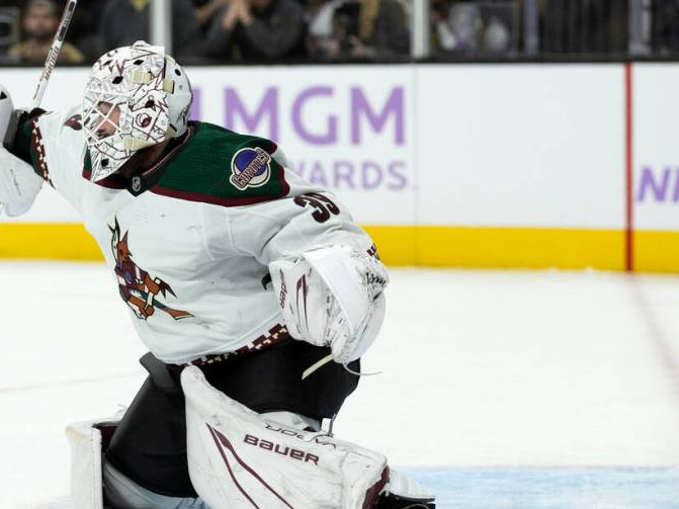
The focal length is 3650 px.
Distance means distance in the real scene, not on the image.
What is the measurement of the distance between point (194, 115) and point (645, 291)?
2.49 m

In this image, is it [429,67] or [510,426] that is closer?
[510,426]

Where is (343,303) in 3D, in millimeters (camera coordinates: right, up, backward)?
(6, -71, -5332)

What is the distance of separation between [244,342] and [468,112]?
351 inches

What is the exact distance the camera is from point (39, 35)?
629 inches

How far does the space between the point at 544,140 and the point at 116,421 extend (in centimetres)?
829

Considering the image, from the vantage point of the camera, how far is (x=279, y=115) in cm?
1510

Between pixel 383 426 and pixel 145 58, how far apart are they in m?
2.70

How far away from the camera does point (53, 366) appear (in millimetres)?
10194

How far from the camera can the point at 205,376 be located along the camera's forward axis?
20.0ft

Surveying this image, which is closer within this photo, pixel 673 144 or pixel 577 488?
pixel 577 488

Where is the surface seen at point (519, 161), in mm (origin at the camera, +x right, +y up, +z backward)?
(727, 376, -14737)

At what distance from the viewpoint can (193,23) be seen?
15.6 metres

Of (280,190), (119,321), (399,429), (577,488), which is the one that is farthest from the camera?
(119,321)

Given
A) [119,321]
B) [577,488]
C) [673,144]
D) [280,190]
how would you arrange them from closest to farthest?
[280,190]
[577,488]
[119,321]
[673,144]

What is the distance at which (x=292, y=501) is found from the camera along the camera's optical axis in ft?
18.7

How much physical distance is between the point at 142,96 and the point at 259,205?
0.88 feet

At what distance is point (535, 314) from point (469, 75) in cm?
269

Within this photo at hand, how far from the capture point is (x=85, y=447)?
6143mm

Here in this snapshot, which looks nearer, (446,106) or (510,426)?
(510,426)

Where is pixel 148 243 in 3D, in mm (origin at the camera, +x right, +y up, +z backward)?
(-311, 18, -5930)

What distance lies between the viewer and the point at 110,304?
1290 centimetres

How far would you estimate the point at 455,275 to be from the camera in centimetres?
1449
